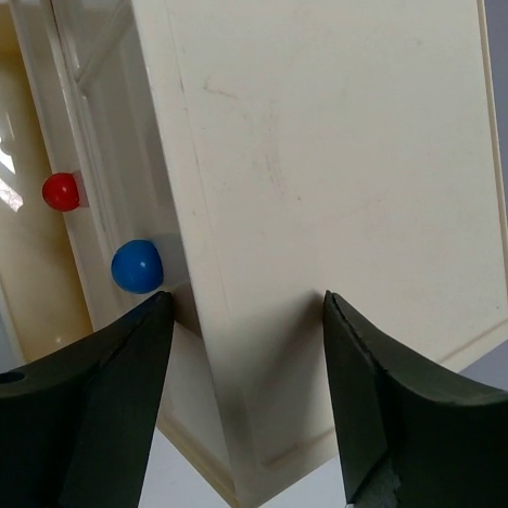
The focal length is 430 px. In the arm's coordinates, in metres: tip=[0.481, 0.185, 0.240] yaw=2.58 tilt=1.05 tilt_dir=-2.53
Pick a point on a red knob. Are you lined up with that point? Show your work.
Red knob: at (60, 190)
Spot straight below the gripper: (248, 301)
Offset right in the image ≈ -0.049 m
Offset up in the image ≈ 0.047 m
Image right, in the arm's axes = (cos(yaw), sin(yaw)) = (cos(2.58), sin(2.58)) = (-0.846, 0.533)
Image up, in the arm's axes = (-sin(yaw), cos(yaw)) = (-0.533, -0.846)
Move = offset right * image right + offset up * image up = -0.049 * (-0.846, 0.533) + 0.047 * (-0.533, -0.846) = (0.016, -0.066) m
New position = tip + move = (0.481, 0.185) + (0.016, -0.066) = (0.497, 0.119) m
Length of the move = sqrt(0.016^2 + (-0.066)^2) = 0.068 m
Lined up (within 0.02 m)? 0.068 >= 0.02, so no
